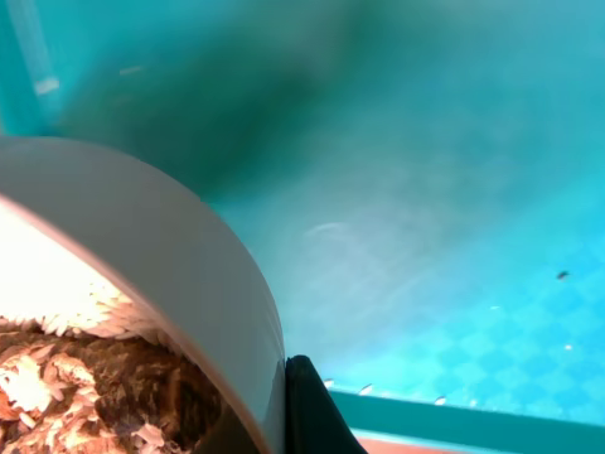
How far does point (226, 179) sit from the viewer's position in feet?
0.534

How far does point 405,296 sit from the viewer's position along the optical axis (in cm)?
17.5

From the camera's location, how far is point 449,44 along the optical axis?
0.129m

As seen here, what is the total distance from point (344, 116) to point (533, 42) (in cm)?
6.0

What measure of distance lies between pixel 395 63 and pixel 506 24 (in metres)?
0.033

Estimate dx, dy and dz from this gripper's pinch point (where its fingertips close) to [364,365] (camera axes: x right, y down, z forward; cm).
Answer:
(3.6, 3.2, 10.3)

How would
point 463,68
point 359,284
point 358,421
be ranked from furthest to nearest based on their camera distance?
1. point 358,421
2. point 359,284
3. point 463,68

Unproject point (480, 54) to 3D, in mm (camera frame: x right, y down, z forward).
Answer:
(55, -53, 129)

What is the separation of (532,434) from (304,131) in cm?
17.3

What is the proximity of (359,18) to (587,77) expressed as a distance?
71mm

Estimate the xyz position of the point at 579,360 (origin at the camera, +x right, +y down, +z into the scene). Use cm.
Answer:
(11.6, 5.6, 17.6)

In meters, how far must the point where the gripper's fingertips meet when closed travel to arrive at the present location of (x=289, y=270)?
0.085

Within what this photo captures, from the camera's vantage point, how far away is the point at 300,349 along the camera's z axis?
7.87 inches

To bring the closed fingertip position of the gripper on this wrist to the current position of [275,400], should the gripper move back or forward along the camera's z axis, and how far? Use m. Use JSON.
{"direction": "back", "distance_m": 0.025}

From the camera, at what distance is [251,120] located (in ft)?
0.490

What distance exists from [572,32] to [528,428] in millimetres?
168

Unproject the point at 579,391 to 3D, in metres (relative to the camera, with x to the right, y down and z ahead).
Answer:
(0.121, 0.072, 0.184)

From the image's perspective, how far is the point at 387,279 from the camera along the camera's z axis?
0.173 m

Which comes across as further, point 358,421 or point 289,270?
point 358,421

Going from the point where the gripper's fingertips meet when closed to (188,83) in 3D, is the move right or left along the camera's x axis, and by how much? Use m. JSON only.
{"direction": "left", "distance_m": 0.036}

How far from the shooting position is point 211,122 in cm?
15.3

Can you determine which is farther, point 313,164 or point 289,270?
point 289,270

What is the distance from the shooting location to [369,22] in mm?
129

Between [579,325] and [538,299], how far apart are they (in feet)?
0.069

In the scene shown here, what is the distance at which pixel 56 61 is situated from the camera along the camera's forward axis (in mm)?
151

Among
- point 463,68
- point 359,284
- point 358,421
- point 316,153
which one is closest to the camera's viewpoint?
point 463,68
